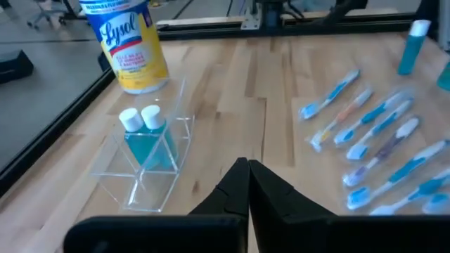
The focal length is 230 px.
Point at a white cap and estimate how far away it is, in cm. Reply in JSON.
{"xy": [130, 118], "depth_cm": 26.6}
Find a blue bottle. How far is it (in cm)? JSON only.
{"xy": [420, 24], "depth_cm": 38.3}
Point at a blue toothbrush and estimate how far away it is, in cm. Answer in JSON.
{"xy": [308, 112], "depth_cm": 36.4}
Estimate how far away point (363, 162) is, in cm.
29.4
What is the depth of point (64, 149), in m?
0.38
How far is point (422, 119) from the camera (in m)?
0.34
